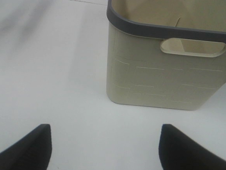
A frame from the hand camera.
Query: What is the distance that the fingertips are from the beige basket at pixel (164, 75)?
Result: roughly 23.3 centimetres
